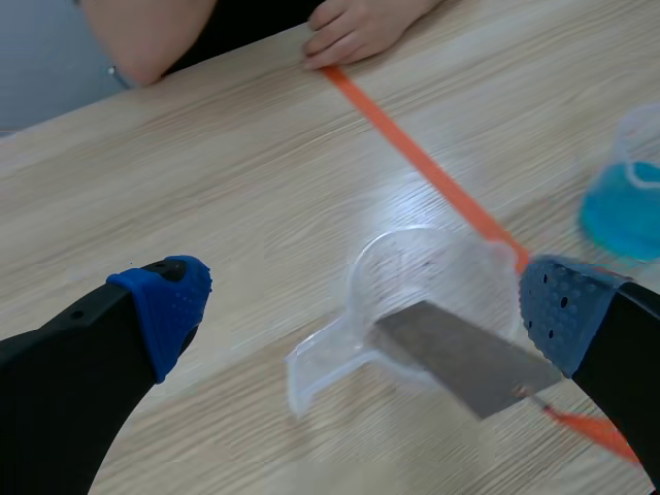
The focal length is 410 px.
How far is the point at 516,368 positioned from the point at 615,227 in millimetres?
191

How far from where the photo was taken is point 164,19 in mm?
427

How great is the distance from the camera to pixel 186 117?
0.458 meters

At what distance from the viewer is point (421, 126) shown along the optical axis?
1.375 feet

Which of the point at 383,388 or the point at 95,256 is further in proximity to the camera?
the point at 95,256

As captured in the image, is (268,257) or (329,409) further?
(268,257)

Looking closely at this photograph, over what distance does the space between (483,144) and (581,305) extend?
0.347 meters

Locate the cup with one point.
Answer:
(433,273)

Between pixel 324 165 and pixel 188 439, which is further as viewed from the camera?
pixel 324 165

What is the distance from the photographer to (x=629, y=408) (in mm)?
78

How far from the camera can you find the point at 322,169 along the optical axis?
15.67 inches

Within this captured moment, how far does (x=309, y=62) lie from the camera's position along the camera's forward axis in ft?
1.574

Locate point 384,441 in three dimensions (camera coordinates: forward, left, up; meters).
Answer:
(0.264, -0.033, -0.122)

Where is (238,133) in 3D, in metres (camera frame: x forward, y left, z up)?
(0.436, 0.101, 0.131)

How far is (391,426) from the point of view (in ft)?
0.882

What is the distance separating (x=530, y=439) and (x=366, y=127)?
1.038 ft

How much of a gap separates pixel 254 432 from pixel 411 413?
0.352ft

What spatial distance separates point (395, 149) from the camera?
1.328ft
